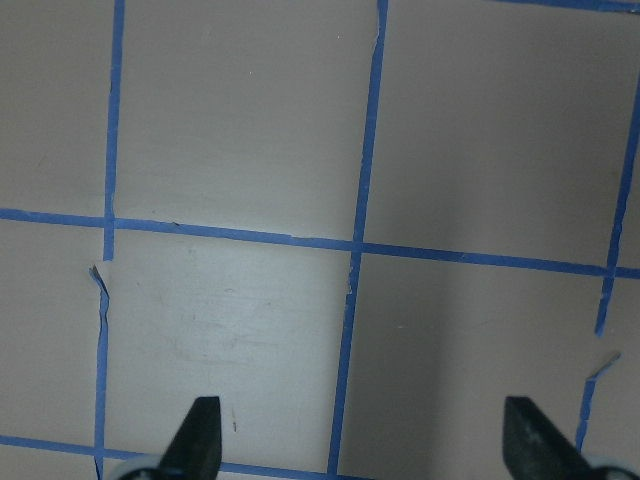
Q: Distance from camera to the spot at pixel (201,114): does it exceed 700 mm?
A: Nope.
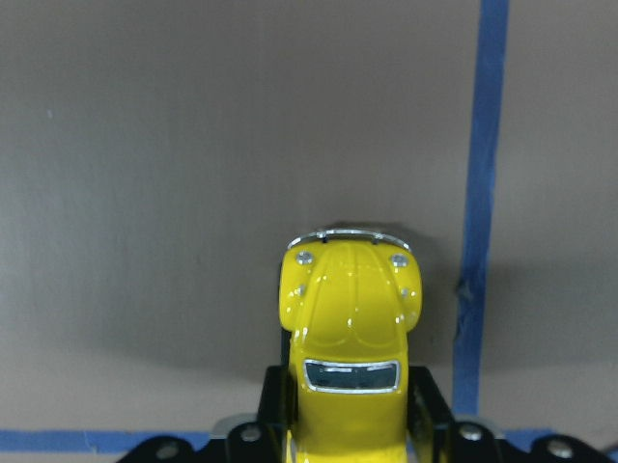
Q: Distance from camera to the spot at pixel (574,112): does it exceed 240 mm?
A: Nope.
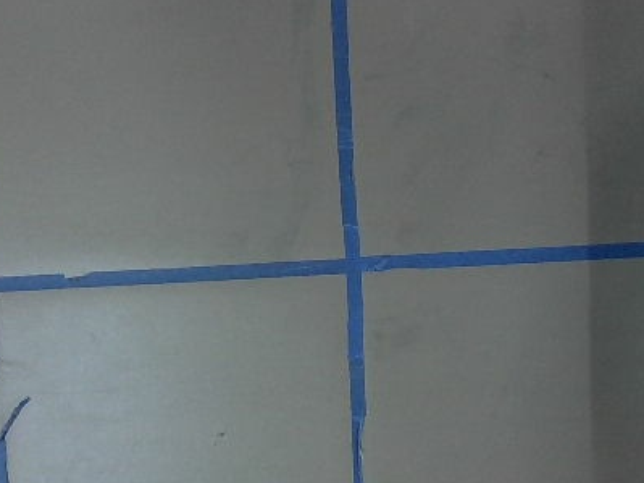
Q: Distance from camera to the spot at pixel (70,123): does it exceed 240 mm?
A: Yep.
